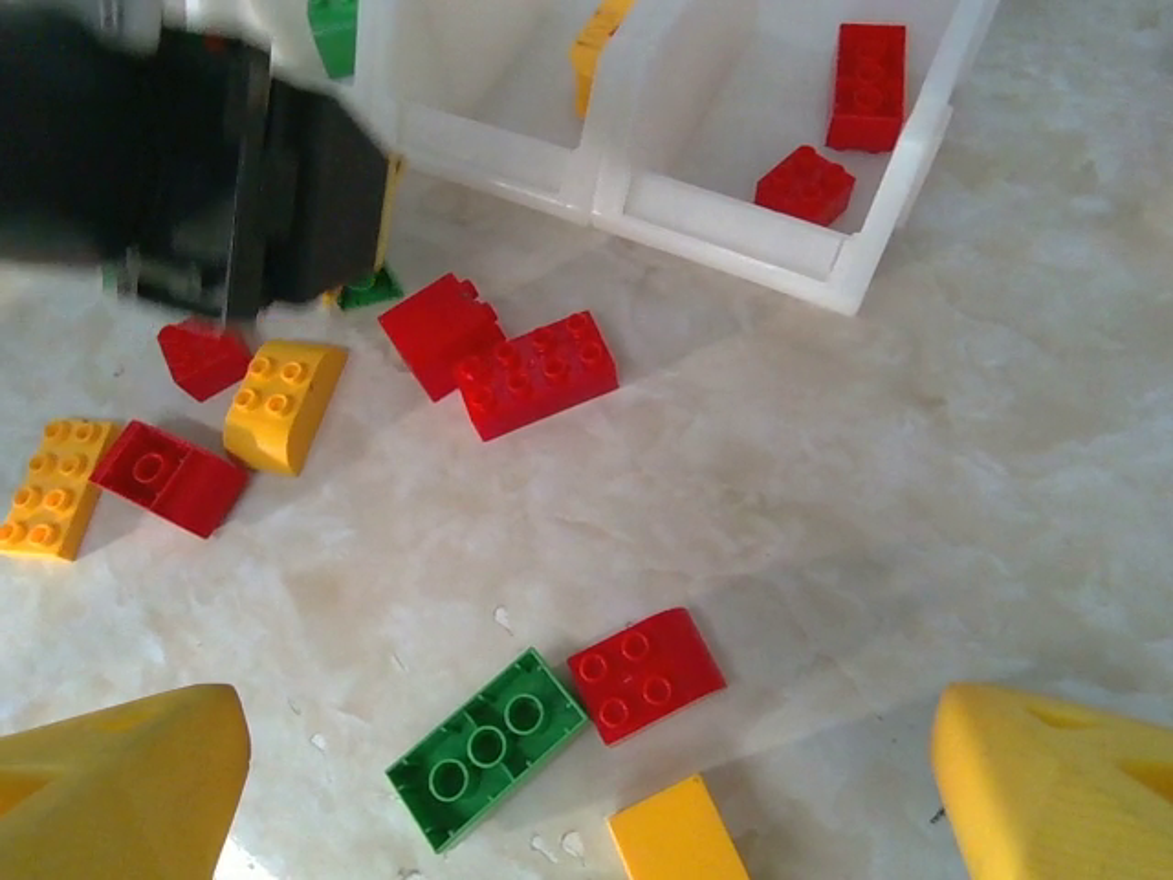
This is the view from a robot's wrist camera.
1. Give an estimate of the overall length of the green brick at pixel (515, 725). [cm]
6.3 cm
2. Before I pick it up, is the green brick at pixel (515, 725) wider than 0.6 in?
yes
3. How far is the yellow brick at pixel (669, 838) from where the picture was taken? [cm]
21.3 cm
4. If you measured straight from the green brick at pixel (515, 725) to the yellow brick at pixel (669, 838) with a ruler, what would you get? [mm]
62 mm
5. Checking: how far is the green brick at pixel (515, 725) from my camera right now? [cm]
24.3 cm
